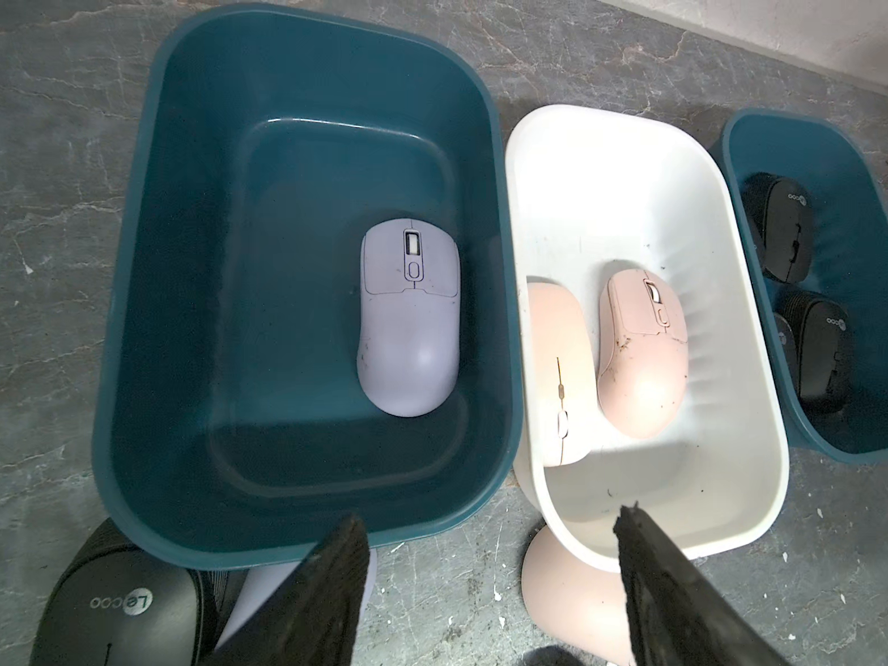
**Question:** gripper pushed 200 mm where it points... still short of the black mouse near (776,202)? Reply YES or NO.
**Answer:** YES.

**Question:** If I want the fingers aimed exactly at the white bin near (617,187), how do I shift them without going forward? Give it in mm. Roughly is fine. Positive means right and up.
**Answer:** 96, 43

**Question:** How far am I from the pink mouse near (644,331), measured at the fingertips? Give it in mm. Roughly is fine.
**Answer:** 187

